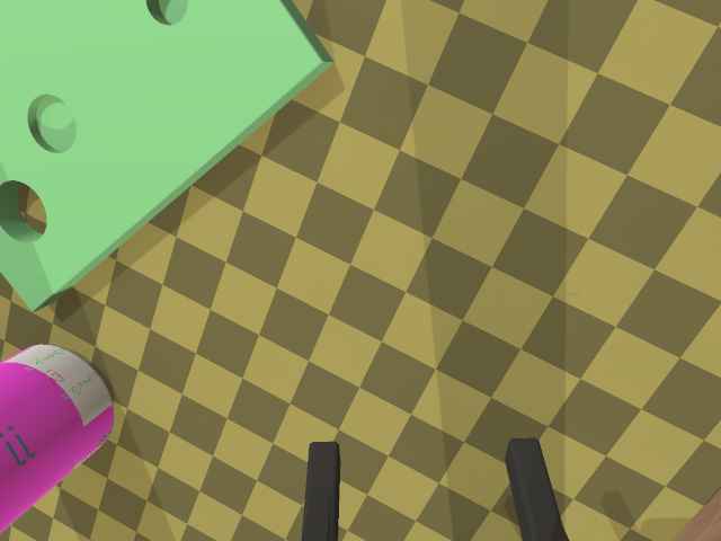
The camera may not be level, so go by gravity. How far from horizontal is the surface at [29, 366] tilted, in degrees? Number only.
90
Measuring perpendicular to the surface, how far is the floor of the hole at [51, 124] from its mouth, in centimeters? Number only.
0.5
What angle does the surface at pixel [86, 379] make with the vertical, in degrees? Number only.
0
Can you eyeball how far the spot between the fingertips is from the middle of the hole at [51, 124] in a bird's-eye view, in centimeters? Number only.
18.9
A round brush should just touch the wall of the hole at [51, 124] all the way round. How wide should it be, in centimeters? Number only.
2.5
